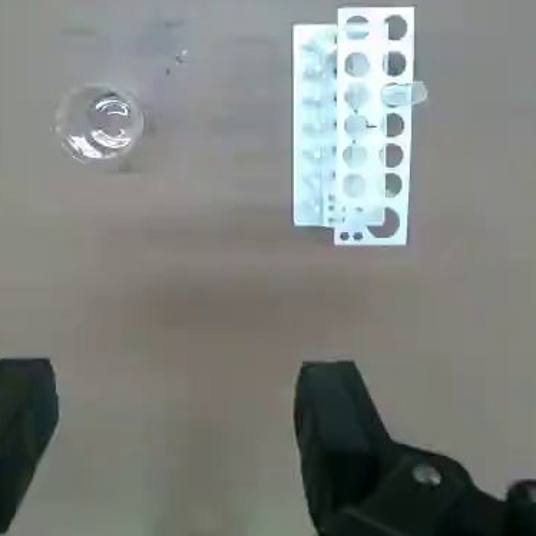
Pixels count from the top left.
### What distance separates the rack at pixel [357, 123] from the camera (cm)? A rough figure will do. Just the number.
51

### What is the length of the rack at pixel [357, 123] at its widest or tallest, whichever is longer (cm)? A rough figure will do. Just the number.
22

